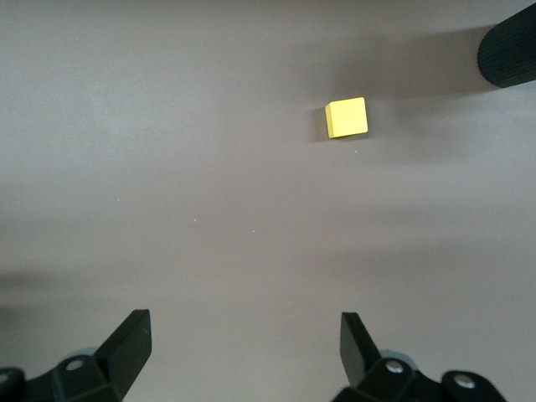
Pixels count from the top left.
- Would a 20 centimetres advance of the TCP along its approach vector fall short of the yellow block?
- Yes
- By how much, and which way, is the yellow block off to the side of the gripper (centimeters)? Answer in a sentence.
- The sideways correction needed to align the end effector with the yellow block is 12.1 centimetres to the right.
